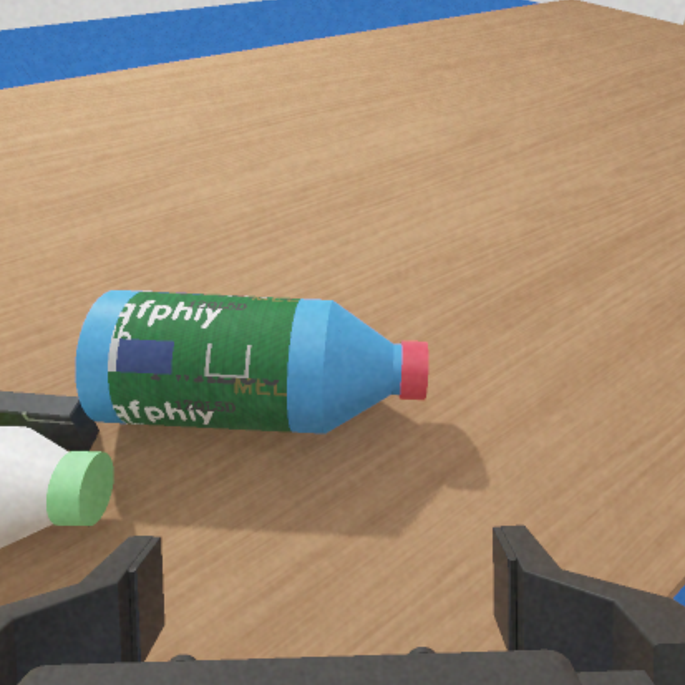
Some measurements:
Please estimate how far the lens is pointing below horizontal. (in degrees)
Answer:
approximately 45°
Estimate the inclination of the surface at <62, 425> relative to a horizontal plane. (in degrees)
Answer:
approximately 89°
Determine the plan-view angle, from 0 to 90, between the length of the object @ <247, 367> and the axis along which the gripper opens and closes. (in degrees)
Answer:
approximately 4°
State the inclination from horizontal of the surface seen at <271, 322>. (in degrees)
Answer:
approximately 8°
